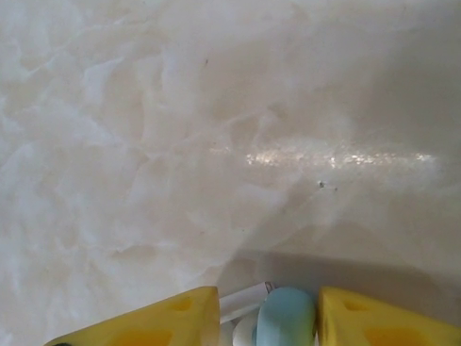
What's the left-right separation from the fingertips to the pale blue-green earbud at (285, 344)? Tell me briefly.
From here, 0.4 centimeters to the right.

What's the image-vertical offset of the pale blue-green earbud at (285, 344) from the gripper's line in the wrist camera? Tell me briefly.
Approximately 0.3 centimeters down.

